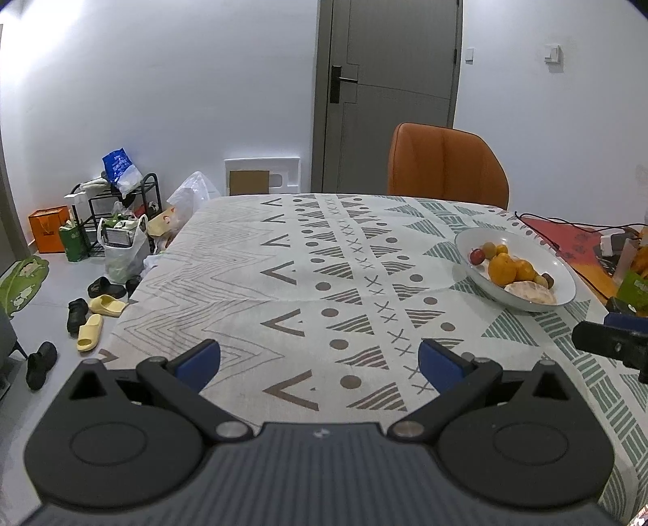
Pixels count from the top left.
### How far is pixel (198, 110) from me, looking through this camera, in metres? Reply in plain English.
From the lens, pixel (198, 110) is about 1.494 m away.

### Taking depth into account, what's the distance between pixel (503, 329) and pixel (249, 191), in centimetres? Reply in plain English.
The Euclidean distance from pixel (503, 329) to pixel (249, 191) measures 167.9 cm.

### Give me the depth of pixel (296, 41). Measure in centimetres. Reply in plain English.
In this image, the depth of pixel (296, 41) is roughly 133.5 cm.

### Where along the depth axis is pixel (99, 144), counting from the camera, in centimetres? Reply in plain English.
The distance between the lens and pixel (99, 144) is 146.9 cm.

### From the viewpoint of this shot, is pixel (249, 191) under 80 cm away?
No

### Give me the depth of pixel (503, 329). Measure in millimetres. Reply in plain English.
From where the picture was taken, pixel (503, 329) is about 304 mm away.

